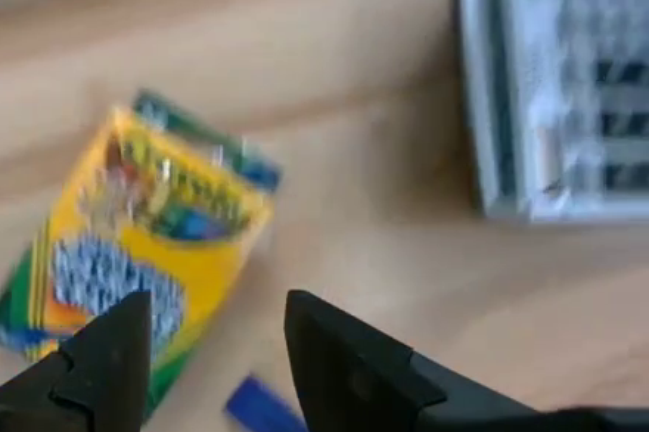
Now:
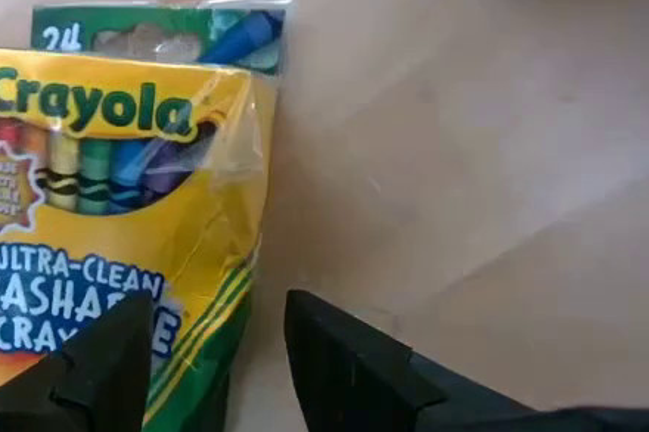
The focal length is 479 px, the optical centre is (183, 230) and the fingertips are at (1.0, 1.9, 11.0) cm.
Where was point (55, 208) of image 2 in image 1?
[137, 224]
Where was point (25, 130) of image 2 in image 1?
[139, 171]
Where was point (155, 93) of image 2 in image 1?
[221, 190]
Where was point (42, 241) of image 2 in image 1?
[117, 239]
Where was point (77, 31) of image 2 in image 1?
[165, 116]
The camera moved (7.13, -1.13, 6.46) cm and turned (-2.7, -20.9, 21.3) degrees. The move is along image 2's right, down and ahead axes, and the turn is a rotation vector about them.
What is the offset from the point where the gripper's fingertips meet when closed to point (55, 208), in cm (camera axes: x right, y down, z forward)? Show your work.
Match in image 1: (137, 224)
Lens distortion: small
Without the rotation = (137, 224) rotated by (2.7, 20.9, -21.3) degrees = (308, 186)
Shift in x = 308 - 55 = 253 px
Pixels from centre = 308 - 183 = 125 px
Depth = (focal length * move right - pixels from centre * move ahead) / shift = (479 * 7.13 - 125 * 6.46) / 253 = (3415.27 - 807.5) / 253 = 2607.77 / 253 = 10.3 cm
Right of the camera = (x - centre x) * depth / focal length = (55 - 183) * 10.3 / 479 = -2.8 cm
Down from the camera = (y - centre y) * depth / focal length = (208 - 230) * 10.3 / 479 = -0.5 cm
From the fingertips = (right, down, depth) - fingertips = (-2.8, -0.5, 10.3) - (1.0, 1.9, 11.0) = (-3.8, -2.4, -0.7) cm
Between the fingers? no
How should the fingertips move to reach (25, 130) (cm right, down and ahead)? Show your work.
Match in image 1: (139, 171)
Lens distortion: small
Without the rotation = (139, 171) rotated by (2.7, 20.9, -21.3) degrees = (289, 134)
Shift in x = 289 - 25 = 264 px
Pixels from centre = 289 - 183 = 106 px
Depth = (focal length * move right - pixels from centre * move ahead) / shift = (479 * 7.13 - 106 * 6.46) / 264 = (3415.27 - 684.76) / 264 = 2730.51 / 264 = 10.3 cm
Right of the camera = (x - centre x) * depth / focal length = (25 - 183) * 10.3 / 479 = -3.4 cm
Down from the camera = (y - centre y) * depth / focal length = (130 - 230) * 10.3 / 479 = -2.2 cm
From the fingertips = (right, down, depth) - fingertips = (-3.4, -2.2, 10.3) - (1.0, 1.9, 11.0) = (-4.4, -4.1, -0.7) cm
Between the fingers? no
